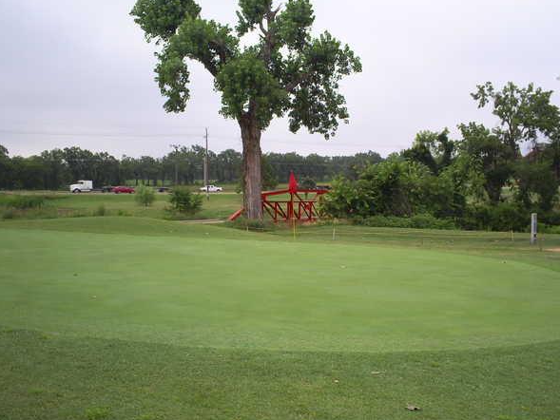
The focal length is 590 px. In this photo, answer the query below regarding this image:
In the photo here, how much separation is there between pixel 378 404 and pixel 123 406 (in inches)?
82.1

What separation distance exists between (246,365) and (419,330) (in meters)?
2.41

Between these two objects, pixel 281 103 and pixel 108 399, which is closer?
pixel 108 399

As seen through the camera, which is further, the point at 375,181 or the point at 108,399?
the point at 375,181

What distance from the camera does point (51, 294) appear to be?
8.82 m

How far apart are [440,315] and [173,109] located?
27987mm

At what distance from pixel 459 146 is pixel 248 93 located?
899 inches

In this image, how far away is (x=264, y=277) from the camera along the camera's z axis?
10425 mm

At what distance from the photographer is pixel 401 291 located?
942 cm

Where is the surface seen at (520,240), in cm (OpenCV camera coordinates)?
(962, 124, 2356)

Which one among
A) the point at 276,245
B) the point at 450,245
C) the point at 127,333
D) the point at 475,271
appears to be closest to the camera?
the point at 127,333

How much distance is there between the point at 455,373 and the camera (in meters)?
5.66

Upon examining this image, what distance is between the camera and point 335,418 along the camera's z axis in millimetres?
4636

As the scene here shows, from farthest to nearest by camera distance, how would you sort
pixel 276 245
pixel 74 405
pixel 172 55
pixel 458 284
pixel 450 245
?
pixel 172 55
pixel 450 245
pixel 276 245
pixel 458 284
pixel 74 405

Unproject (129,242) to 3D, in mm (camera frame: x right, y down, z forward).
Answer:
(-4205, 919, 16608)

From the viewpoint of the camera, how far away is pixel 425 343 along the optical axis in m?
6.54

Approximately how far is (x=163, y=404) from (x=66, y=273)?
657 cm

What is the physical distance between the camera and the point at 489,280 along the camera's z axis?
10835 millimetres

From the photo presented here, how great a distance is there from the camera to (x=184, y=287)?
9493mm

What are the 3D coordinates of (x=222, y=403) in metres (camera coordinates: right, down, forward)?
(-0.48, 1.59, 4.87)

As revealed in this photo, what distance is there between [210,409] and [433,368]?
2297 mm

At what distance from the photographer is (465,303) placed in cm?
864
